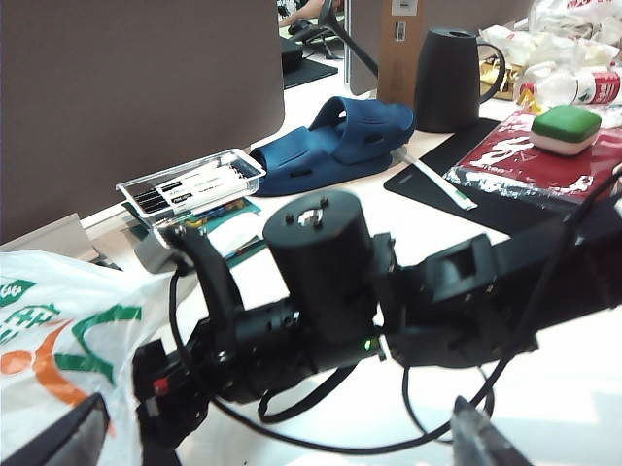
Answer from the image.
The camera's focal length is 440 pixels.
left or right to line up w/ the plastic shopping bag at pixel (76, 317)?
Left
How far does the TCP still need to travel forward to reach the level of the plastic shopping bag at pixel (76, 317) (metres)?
0.171 metres
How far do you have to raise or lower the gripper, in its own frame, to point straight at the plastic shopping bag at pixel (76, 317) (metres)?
Down by 0.118 metres
